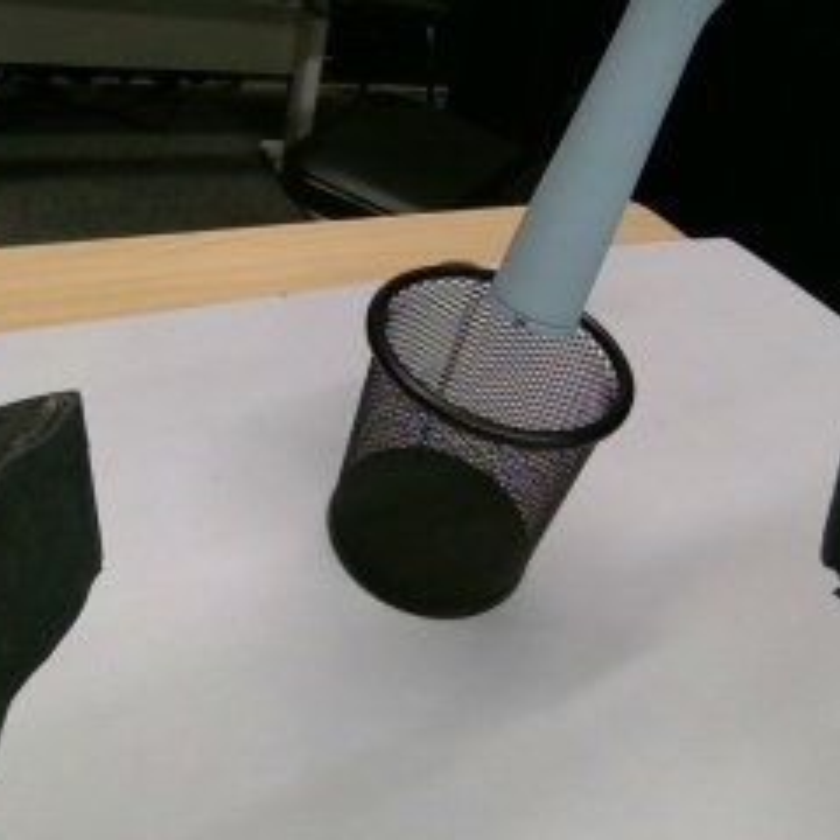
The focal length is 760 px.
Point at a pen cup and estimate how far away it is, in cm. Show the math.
Pixel: (425, 523)
Opposite edges: (361, 401), (564, 495)
Size in pixels = √((564 - 361)² + (495 - 401)²) = 224 px
Physical size ≈ 7.3 cm
Distance = focal length × physical size / size in pixels = 760 × 7.3 / 224 = 24.8 cm
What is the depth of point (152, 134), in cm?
184.0
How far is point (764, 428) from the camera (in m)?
0.424
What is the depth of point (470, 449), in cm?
22.4
